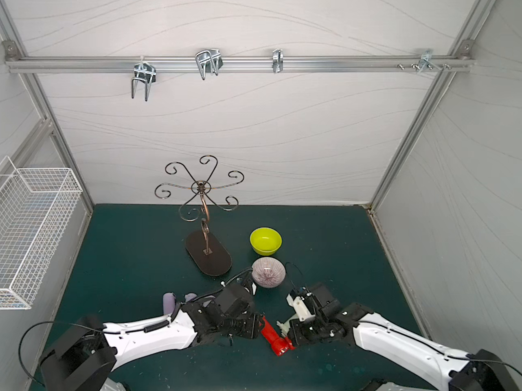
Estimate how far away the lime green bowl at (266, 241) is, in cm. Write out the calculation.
Opposite edges: (250, 241), (281, 241)
True size ≈ 11.4 cm
Size in pixels = 281 - 250 = 31 px
Focal length ≈ 300 px
Distance from the camera = focal length * true size / size in pixels = 300 * 11.4 / 31 = 110.3 cm
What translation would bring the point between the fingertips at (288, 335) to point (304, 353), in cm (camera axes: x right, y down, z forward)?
4.7, 5.2, -0.1
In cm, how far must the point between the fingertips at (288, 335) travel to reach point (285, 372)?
10.0
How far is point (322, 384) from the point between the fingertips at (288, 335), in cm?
15.1
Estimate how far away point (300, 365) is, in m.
0.85
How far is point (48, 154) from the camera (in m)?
1.00
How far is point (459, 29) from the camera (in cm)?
78.9
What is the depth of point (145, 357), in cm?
52.5
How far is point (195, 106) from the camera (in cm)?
94.6
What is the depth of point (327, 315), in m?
0.67
